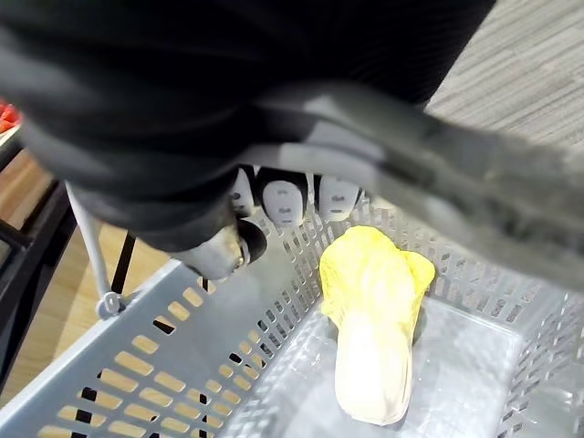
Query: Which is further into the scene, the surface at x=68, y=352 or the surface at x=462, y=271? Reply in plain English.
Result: Checking the surface at x=68, y=352 against the surface at x=462, y=271, the farther from the camera turns out to be the surface at x=462, y=271.
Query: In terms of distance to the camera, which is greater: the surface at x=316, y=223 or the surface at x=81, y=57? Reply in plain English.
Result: When the surface at x=316, y=223 and the surface at x=81, y=57 are compared by camera distance, the farther is the surface at x=316, y=223.
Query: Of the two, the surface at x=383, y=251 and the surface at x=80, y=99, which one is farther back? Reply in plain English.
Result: In terms of distance to the camera, between the surface at x=383, y=251 and the surface at x=80, y=99 the larger belongs to the surface at x=383, y=251.
